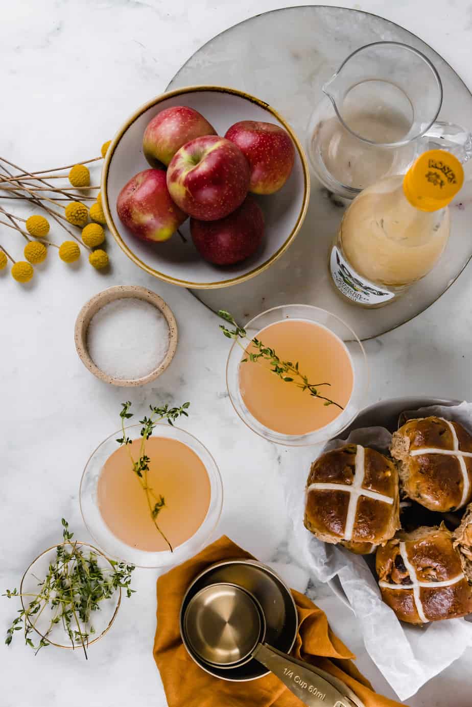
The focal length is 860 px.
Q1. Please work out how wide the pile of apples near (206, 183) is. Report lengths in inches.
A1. 6.2 in

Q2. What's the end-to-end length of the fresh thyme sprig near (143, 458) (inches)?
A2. 5.3 in

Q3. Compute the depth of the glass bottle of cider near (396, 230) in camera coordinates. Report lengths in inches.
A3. 26.4 in

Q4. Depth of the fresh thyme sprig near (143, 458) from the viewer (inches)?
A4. 30.5 in

